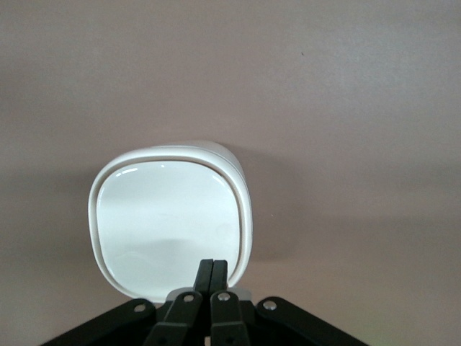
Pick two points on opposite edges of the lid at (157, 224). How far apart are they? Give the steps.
Physical size ≈ 12.9 cm
Edges: (90, 237), (250, 207)
Apparent size = sqrt((250 - 90)^2 + (237 - 207)^2) = 163 px
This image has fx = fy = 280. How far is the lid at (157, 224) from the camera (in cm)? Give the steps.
Distance = focal length * physical size / apparent size = 280 * 12.9 / 163 = 22.2 cm
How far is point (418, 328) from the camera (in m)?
0.373
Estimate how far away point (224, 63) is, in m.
0.316
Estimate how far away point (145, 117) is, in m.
0.331
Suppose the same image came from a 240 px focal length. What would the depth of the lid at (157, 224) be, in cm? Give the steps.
Distance = focal length * physical size / apparent size = 240 * 12.9 / 163 = 19.0 cm
